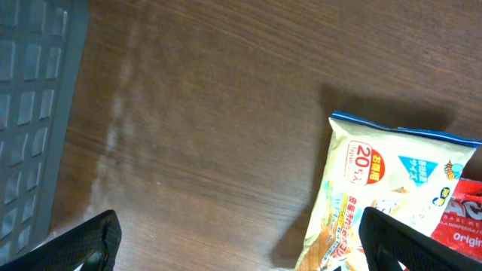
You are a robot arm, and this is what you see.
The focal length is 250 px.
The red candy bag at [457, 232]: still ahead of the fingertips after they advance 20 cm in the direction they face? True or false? False.
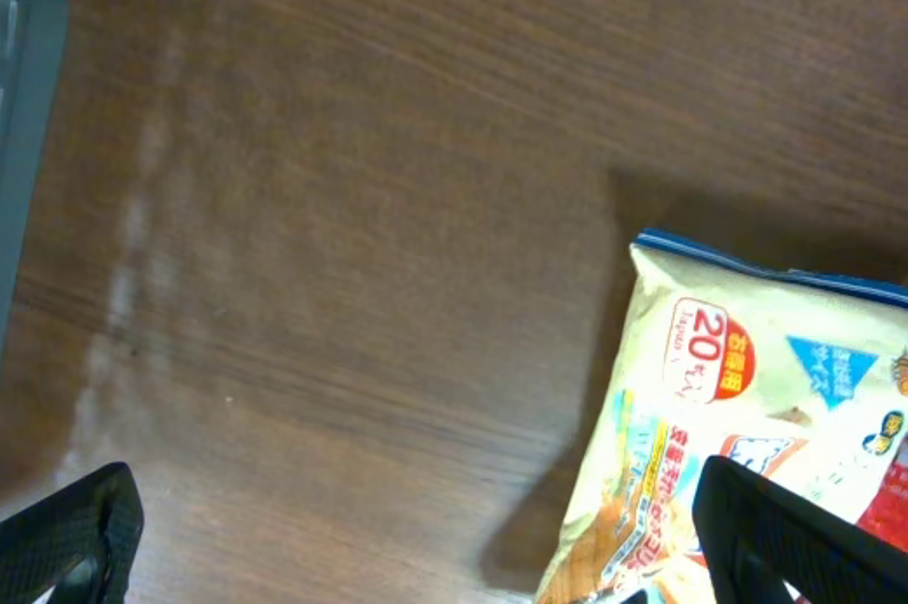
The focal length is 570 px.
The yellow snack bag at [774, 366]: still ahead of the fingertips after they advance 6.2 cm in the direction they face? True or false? True.
